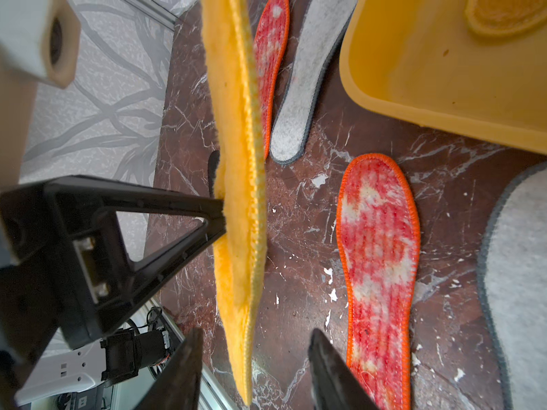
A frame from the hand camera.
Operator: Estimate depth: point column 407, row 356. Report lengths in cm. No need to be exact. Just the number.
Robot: 21
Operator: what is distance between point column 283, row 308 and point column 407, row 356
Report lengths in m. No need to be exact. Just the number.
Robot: 0.14
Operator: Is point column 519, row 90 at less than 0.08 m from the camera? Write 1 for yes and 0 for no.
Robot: 0
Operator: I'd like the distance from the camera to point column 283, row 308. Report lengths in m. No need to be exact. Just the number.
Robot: 0.31
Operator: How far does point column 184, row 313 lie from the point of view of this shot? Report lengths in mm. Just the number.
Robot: 472
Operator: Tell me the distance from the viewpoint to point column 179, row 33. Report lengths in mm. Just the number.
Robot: 598
